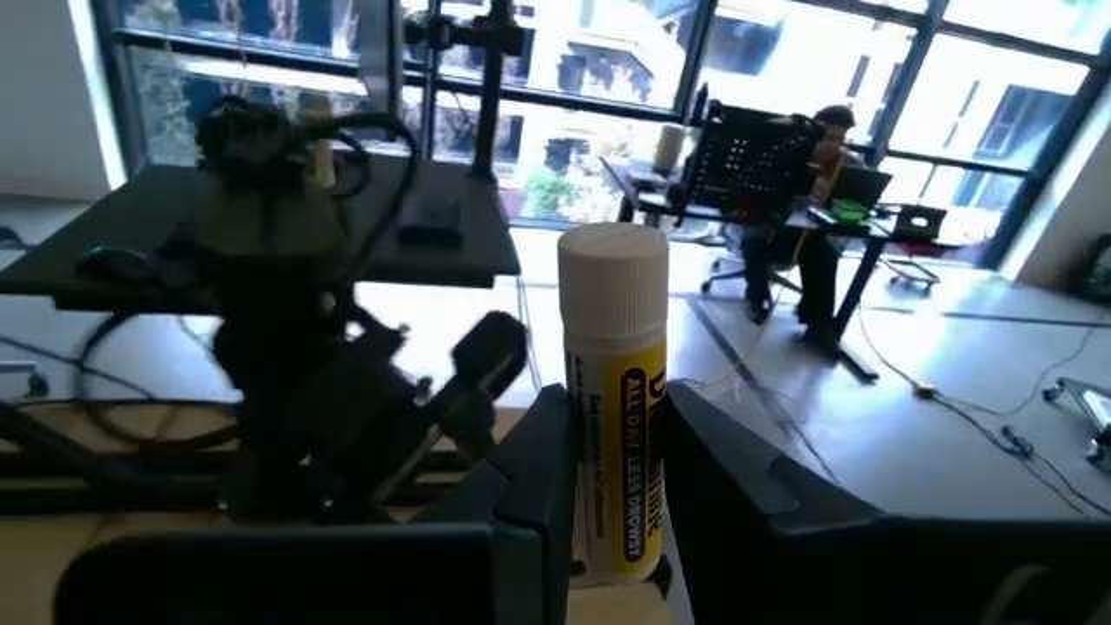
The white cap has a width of 1.7 cm.
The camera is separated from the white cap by 8.7 cm.
